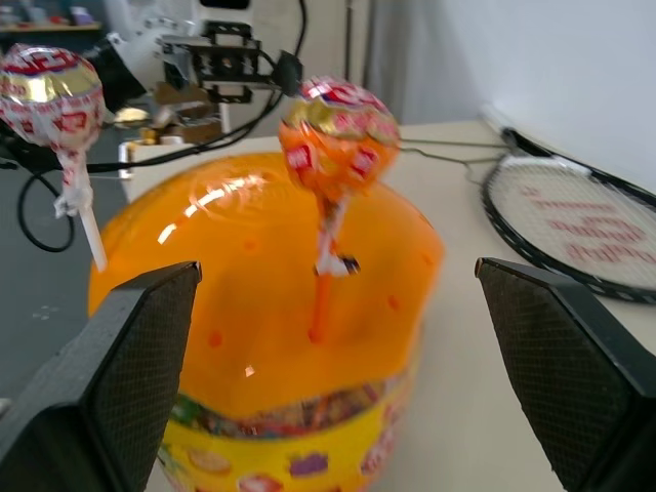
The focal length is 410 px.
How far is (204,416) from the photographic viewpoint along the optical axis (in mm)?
139

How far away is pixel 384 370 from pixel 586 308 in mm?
82

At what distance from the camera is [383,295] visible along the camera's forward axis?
0.463 ft

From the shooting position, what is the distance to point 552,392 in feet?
0.23

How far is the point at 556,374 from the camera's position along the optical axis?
0.07 metres

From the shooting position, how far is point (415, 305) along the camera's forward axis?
146 mm

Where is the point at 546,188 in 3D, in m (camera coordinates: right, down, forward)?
(0.346, -0.083, 0.612)

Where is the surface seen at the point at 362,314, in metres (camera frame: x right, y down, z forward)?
(0.014, 0.024, 0.137)

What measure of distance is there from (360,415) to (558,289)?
0.10m

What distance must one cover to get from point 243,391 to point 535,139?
872mm

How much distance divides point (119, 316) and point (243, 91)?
310mm

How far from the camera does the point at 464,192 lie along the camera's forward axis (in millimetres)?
609

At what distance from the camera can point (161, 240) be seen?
6.04 inches

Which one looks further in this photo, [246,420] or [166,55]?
[166,55]

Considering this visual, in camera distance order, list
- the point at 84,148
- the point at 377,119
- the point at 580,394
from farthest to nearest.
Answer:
the point at 84,148 > the point at 377,119 > the point at 580,394

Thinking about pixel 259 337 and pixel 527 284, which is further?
pixel 259 337

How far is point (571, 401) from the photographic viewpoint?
0.221 feet

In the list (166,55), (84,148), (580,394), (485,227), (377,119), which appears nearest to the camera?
(580,394)

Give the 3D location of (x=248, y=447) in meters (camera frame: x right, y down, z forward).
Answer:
(-0.025, 0.073, 0.143)

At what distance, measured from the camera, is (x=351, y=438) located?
156mm

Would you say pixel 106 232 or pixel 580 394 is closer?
pixel 580 394

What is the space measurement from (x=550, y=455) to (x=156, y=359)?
0.07 meters

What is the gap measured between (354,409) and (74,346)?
10.9cm
